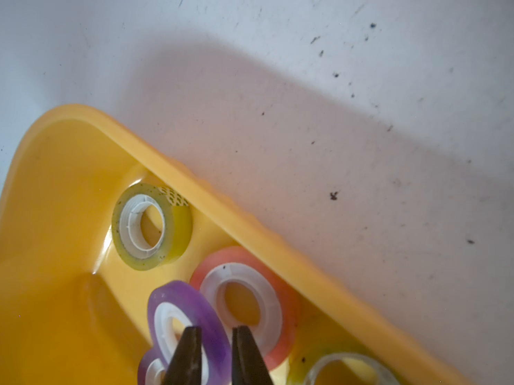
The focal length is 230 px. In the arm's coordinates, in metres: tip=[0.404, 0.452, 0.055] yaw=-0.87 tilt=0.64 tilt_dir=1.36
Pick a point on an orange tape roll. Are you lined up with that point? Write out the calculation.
Orange tape roll: at (229, 266)
Spot straight below the gripper: (230, 334)
Gap right in the image: about -0.006 m
Gap up in the image: about 0.024 m
Image right, in the arm's axes = (cos(yaw), sin(yaw)) = (cos(-0.87), sin(-0.87)) = (0.645, -0.764)
Image up, in the arm's axes = (-sin(yaw), cos(yaw)) = (0.764, 0.645)
Move = gap right * image right + gap up * image up = -0.006 * (0.645, -0.764) + 0.024 * (0.764, 0.645) = (0.014, 0.020) m
Target = tip + move = (0.404, 0.452) + (0.014, 0.020) = (0.418, 0.472) m
Distance to move = sqrt(0.014^2 + 0.020^2) = 0.024 m
Lined up (within 0.02 m)? 0.024 >= 0.02, so no
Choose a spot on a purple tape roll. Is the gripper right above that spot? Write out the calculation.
Purple tape roll: at (164, 308)
Spot straight below the gripper: (230, 334)
Gap right in the image: about -0.031 m
Gap up in the image: about 0.007 m
Image right, in the arm's axes = (cos(yaw), sin(yaw)) = (cos(-0.87), sin(-0.87)) = (0.645, -0.764)
Image up, in the arm's axes = (-sin(yaw), cos(yaw)) = (0.764, 0.645)
Move = gap right * image right + gap up * image up = -0.031 * (0.645, -0.764) + 0.007 * (0.764, 0.645) = (-0.015, 0.028) m
Target = tip + move = (0.404, 0.452) + (-0.015, 0.028) = (0.389, 0.480) m
Distance to move = sqrt((-0.015)^2 + 0.028^2) = 0.032 m
Lined up (within 0.02 m)? 0.032 >= 0.02, so no
